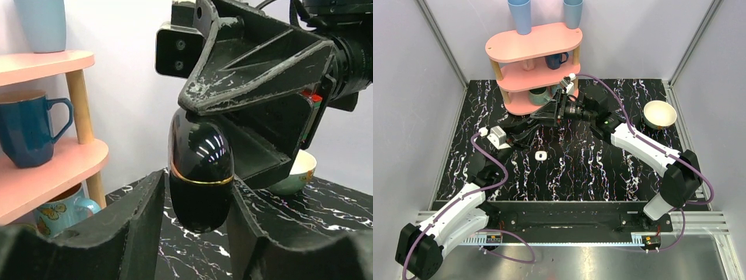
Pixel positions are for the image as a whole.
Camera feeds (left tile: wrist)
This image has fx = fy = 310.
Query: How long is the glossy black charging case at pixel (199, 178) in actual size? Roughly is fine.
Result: 4 cm.
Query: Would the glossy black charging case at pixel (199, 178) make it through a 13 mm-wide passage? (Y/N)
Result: N.
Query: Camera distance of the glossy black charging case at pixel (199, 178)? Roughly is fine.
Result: 11 cm.
